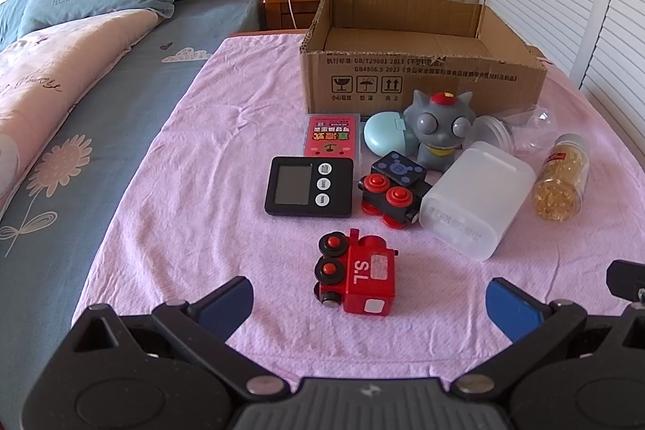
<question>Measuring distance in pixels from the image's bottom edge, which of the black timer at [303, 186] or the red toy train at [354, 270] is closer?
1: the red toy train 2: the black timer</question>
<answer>1</answer>
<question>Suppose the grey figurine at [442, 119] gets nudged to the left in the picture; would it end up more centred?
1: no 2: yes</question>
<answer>2</answer>
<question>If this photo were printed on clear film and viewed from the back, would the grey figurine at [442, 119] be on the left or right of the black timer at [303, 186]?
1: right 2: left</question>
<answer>2</answer>
